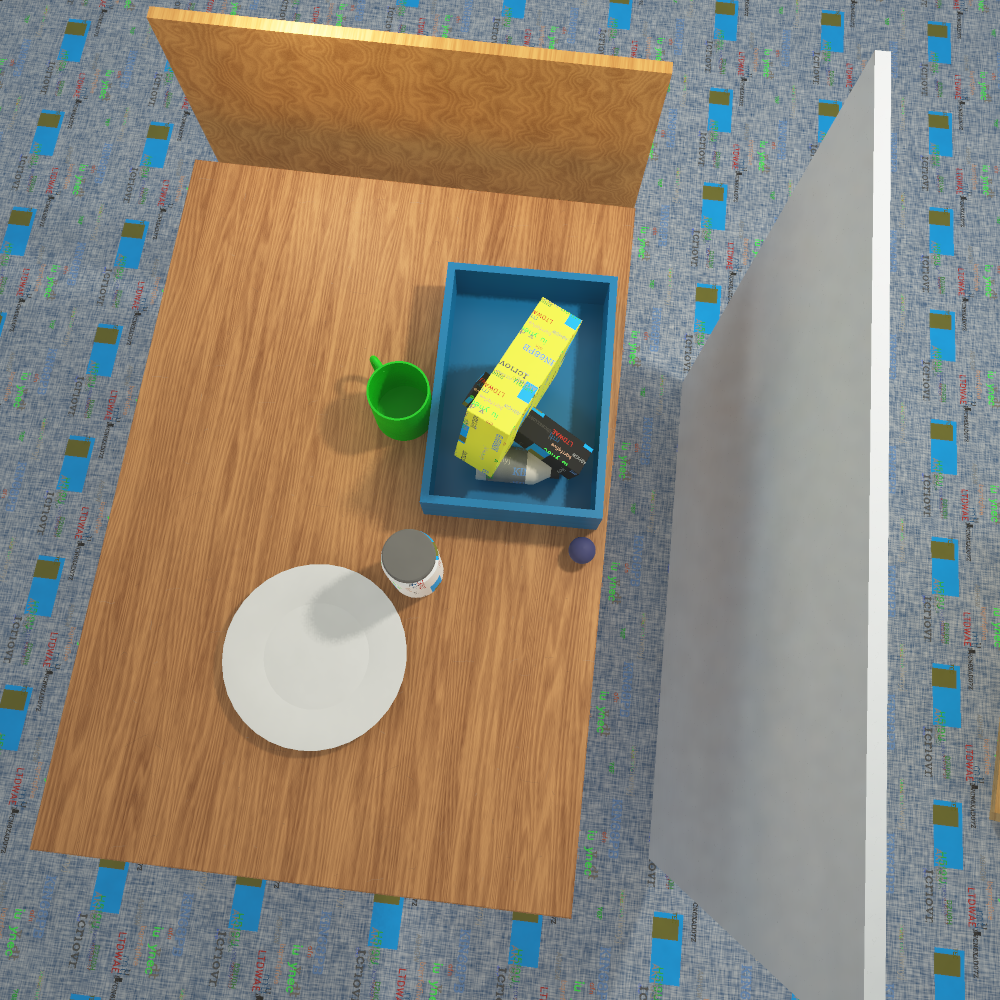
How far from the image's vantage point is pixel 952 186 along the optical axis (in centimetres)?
223.4

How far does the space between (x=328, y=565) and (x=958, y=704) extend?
4.941ft

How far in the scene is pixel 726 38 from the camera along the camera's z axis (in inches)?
92.25

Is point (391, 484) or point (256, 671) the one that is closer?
point (256, 671)

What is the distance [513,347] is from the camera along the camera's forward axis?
110.6 cm

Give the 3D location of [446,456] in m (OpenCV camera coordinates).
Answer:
(-0.082, -0.066, 1.280)

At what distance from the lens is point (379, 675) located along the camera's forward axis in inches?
46.94

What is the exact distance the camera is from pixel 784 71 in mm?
2318

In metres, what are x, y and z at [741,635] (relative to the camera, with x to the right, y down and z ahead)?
(0.379, 0.212, 1.315)

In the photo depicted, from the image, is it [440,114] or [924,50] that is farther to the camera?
[924,50]

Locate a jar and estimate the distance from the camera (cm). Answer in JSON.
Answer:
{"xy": [412, 563], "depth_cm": 110.2}

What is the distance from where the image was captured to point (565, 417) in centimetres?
129.7

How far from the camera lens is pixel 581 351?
4.346ft

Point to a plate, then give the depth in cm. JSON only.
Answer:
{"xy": [314, 657], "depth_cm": 120.4}

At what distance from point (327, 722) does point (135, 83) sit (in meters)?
1.977

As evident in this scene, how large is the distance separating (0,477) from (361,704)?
1.349 m

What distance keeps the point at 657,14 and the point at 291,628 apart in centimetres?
206.9

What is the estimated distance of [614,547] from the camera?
1986mm

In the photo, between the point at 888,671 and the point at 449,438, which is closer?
the point at 449,438
